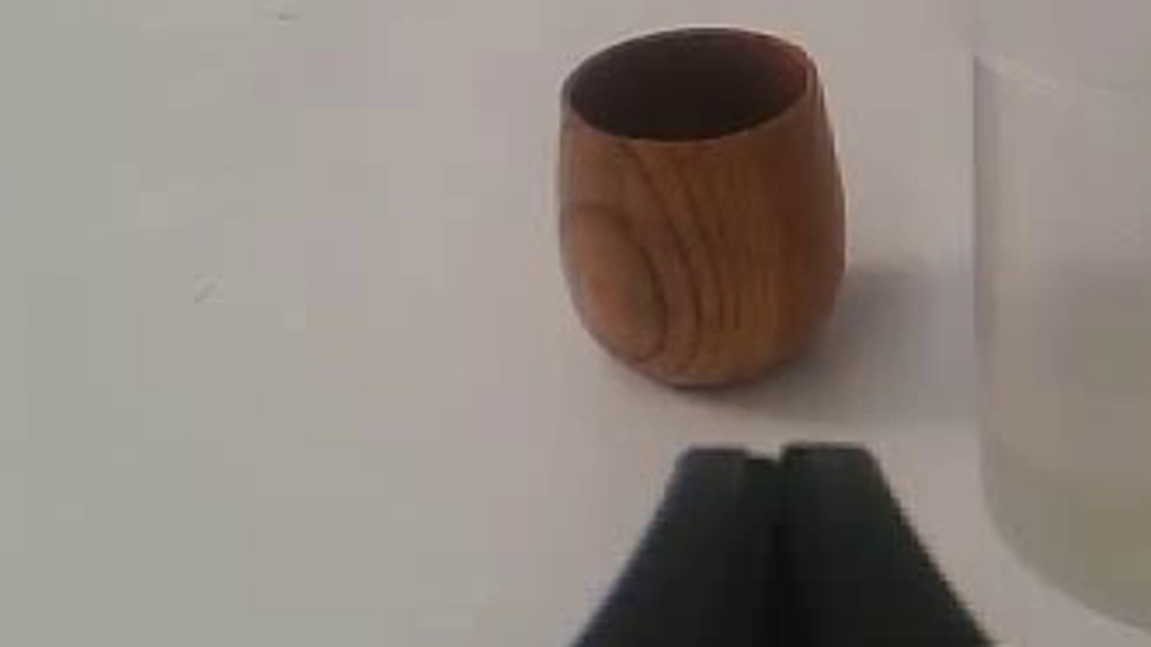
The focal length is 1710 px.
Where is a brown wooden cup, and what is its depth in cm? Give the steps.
Position in the image: (704, 200)
Edge pixels: (700, 29), (700, 387)
Span in pixels = 387 − 29 = 358 px
Actual span ≈ 9.2 cm
Distance from the camera = focal length × actual span / span in pixels = 1710 × 9.2 / 358 = 43.9 cm
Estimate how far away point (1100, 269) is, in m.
0.33
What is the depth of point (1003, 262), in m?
0.35
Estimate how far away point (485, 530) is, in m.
0.41
